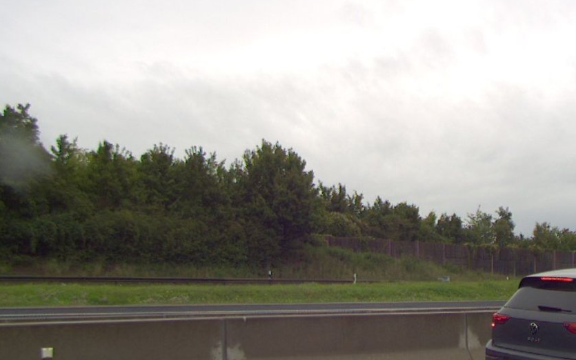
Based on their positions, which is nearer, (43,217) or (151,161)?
(43,217)

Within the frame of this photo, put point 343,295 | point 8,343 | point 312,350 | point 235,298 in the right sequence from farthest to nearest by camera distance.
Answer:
point 343,295 > point 235,298 > point 312,350 > point 8,343

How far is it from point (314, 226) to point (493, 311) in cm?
6375

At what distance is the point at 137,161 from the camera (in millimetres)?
55576

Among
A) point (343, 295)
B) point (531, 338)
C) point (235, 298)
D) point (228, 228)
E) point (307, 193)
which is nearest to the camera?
point (531, 338)

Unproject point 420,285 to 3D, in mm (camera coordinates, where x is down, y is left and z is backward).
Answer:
(4744, -6230, -31074)

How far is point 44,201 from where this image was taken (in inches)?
1879

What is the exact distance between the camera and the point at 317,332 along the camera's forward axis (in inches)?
319

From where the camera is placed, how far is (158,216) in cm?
5295

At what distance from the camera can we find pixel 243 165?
60139 mm

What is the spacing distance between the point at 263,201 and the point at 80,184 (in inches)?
556

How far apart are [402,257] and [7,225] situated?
3813 centimetres

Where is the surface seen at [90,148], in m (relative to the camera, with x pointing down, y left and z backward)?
(-2.14, 14.75, -53.39)

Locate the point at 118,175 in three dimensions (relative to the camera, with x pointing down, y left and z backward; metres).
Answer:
(-0.18, 12.69, -52.90)

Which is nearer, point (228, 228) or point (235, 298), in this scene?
point (235, 298)

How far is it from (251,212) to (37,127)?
56.0 ft

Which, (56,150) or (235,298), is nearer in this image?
(235,298)

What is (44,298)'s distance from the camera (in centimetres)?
2238

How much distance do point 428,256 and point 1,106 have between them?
44.2 meters

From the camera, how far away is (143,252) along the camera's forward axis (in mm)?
50712

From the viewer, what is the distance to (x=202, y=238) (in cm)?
5348

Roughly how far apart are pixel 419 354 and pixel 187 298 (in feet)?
52.4

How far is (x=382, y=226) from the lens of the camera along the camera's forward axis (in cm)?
7505
